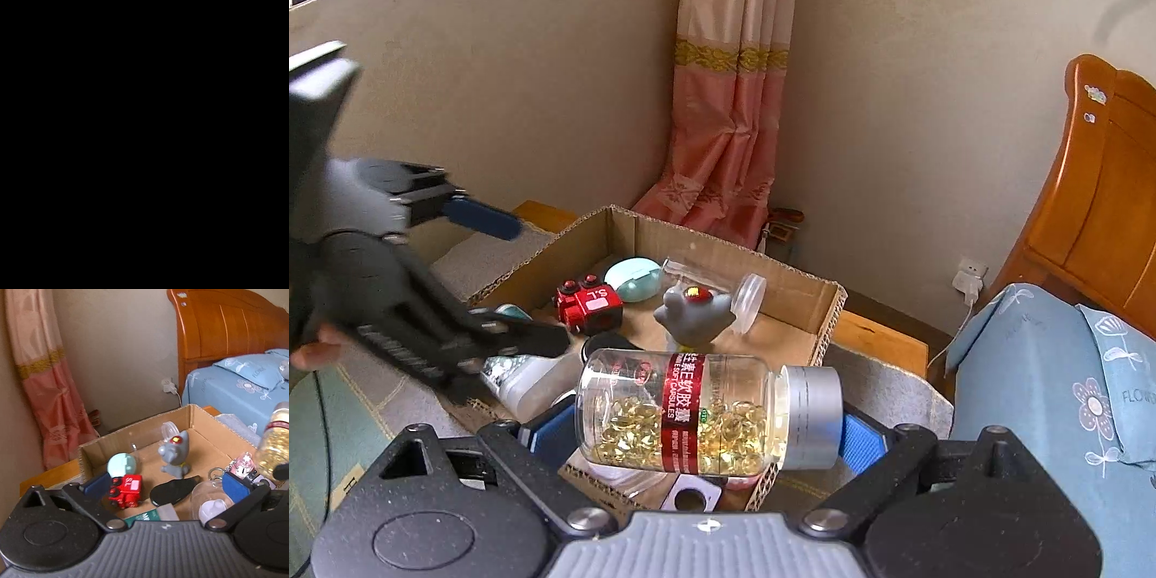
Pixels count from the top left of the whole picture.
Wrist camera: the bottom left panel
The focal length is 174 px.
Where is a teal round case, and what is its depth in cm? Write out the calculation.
Location: (122, 464)
Edges: (106, 466), (136, 463)
Span in pixels = √((136 − 106)² + (466 − 463)²) = 30 px
True span ≈ 5.3 cm
Depth = focal length × true span / span in pixels = 174 × 5.3 / 30 = 30.7 cm
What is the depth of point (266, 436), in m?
0.15
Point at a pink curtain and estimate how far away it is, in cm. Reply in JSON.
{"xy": [50, 380], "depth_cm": 56.2}
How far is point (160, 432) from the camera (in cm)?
35.1
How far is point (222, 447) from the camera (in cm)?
32.2
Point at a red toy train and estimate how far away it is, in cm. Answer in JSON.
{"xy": [126, 491], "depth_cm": 23.7}
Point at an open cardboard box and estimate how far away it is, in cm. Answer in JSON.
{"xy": [201, 420], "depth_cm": 35.7}
